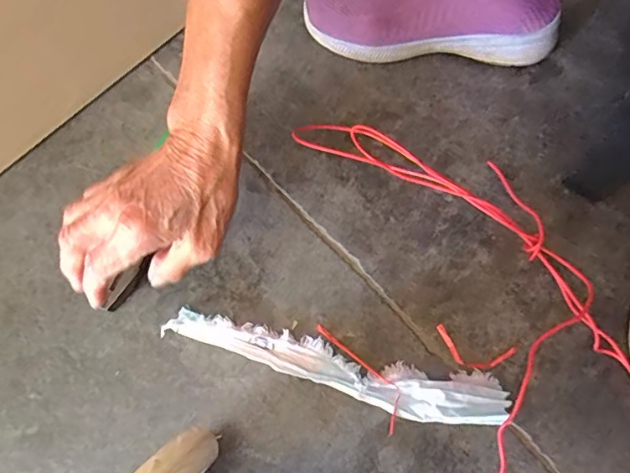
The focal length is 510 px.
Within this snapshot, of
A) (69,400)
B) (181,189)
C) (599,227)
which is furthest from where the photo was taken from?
(599,227)

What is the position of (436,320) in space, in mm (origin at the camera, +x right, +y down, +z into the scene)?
(102, 71, 429)

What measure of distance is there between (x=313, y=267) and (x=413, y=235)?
94 mm

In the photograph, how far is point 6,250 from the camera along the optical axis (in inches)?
17.53

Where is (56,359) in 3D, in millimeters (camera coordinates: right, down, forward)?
(-214, 101, 420)

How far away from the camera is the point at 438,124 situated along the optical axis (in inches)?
19.17

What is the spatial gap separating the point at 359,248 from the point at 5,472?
0.332 meters

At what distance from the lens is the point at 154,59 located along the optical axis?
19.74 inches

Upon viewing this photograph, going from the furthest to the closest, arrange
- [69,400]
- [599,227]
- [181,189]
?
[599,227] → [69,400] → [181,189]

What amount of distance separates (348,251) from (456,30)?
22.5 centimetres

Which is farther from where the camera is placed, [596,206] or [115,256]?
[596,206]

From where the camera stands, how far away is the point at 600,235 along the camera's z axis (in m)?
0.451

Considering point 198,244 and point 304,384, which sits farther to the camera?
point 304,384

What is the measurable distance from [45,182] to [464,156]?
0.387 meters

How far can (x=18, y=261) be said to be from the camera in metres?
0.443

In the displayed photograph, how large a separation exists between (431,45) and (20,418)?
0.482 m

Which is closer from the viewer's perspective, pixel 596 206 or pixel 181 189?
pixel 181 189

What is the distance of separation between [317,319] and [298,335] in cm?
2.1

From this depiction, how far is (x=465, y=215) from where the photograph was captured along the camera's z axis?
457 mm

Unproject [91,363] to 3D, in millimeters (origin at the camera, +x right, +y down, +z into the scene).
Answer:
(-184, 105, 418)

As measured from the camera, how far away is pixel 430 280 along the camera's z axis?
43.9 centimetres

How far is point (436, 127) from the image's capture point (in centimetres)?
48.7

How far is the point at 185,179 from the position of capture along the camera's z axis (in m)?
0.311
